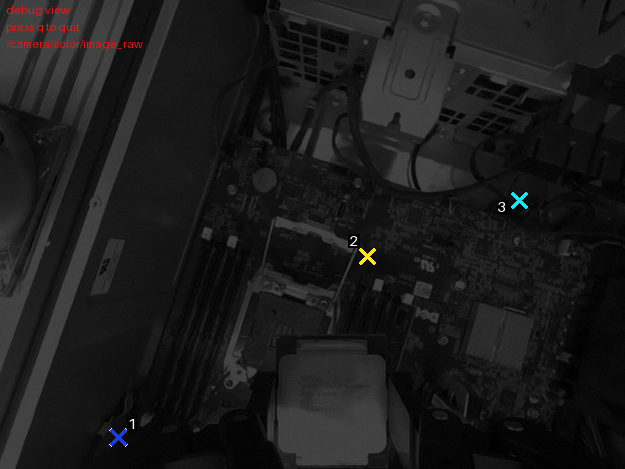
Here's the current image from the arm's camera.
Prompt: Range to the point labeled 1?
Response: 281 mm

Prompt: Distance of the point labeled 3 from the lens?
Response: 319 mm

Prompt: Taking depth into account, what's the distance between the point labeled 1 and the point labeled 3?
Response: 364 mm

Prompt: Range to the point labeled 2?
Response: 307 mm

